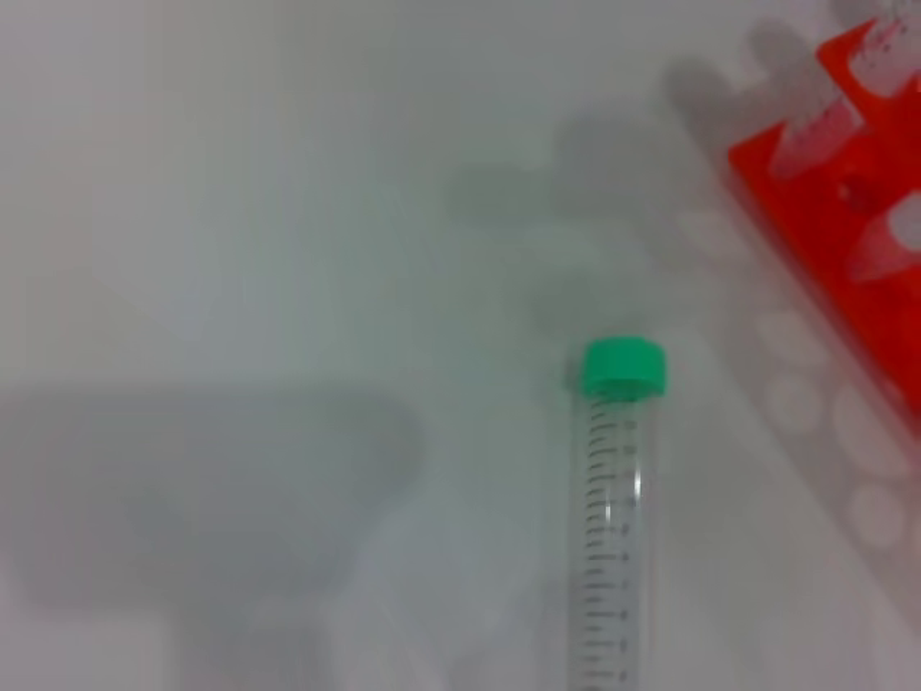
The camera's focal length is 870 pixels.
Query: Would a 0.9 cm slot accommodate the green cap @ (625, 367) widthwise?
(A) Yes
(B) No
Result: B
